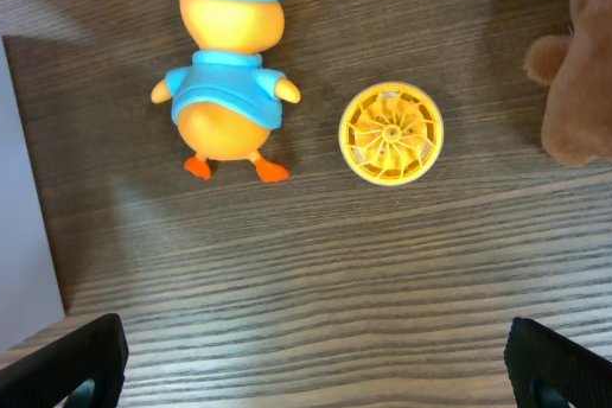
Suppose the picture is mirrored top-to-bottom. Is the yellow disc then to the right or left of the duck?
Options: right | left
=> right
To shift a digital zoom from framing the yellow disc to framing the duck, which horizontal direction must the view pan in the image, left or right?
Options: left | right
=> left
